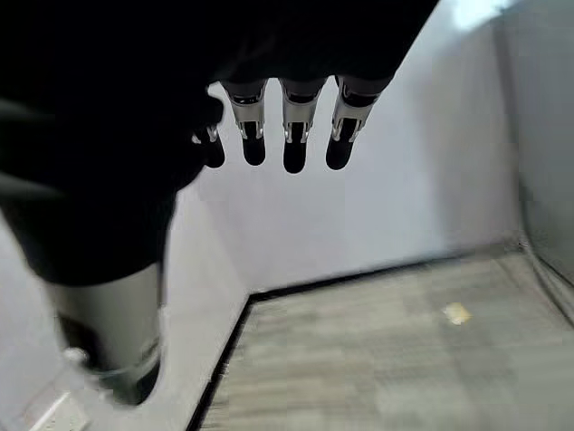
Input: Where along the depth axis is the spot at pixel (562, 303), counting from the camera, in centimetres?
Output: 76 centimetres
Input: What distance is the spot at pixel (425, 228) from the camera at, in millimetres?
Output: 1080 millimetres
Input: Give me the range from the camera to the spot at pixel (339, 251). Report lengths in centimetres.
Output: 119 centimetres
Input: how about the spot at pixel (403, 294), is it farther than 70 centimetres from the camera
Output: Yes
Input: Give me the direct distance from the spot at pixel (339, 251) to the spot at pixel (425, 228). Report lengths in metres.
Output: 0.33 metres
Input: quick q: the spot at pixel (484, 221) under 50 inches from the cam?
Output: Yes
